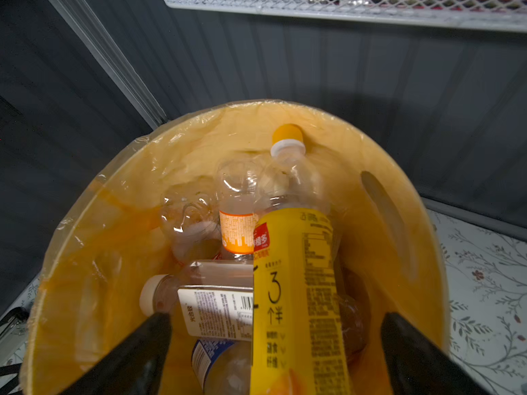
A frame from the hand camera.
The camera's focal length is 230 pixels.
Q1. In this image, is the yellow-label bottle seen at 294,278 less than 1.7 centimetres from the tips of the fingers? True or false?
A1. false

